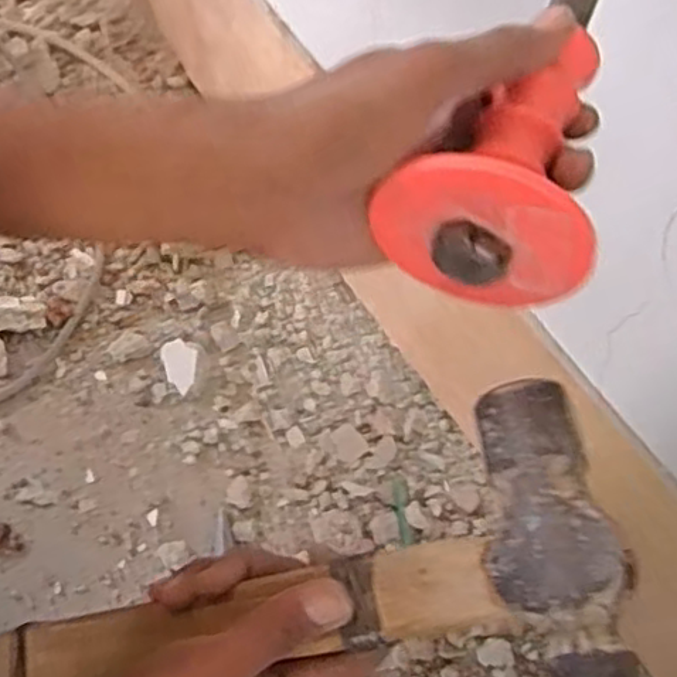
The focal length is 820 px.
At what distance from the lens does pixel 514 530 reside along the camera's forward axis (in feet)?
0.900

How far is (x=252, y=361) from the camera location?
2.324 feet

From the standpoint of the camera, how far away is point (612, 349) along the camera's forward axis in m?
0.520

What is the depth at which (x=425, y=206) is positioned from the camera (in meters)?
0.286

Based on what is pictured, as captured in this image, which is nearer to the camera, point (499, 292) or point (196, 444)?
point (499, 292)

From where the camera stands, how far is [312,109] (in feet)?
0.892

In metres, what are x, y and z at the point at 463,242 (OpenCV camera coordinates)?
(0.042, -0.031, 0.287)

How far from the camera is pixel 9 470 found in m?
0.627

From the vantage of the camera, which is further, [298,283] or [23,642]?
[298,283]

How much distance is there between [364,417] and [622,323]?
0.250m

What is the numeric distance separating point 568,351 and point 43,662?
369mm

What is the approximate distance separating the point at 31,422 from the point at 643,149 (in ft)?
1.593

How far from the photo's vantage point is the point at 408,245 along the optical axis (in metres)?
0.308

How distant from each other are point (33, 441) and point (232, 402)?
0.167m

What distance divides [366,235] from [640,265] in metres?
0.221

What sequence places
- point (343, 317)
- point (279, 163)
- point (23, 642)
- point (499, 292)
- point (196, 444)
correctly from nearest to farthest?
point (279, 163), point (499, 292), point (23, 642), point (196, 444), point (343, 317)

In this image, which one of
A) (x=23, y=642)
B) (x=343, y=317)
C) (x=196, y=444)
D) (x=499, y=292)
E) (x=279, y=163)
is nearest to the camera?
(x=279, y=163)

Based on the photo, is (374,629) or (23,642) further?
(23,642)

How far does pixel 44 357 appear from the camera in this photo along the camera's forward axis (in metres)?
0.680

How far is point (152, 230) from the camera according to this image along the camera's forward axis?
11.96 inches

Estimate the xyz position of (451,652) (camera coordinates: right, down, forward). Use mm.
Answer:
(83, 234, 602)

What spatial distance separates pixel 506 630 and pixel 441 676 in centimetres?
6.1

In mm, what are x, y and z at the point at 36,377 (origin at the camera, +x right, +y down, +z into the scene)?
(-256, 33, 670)
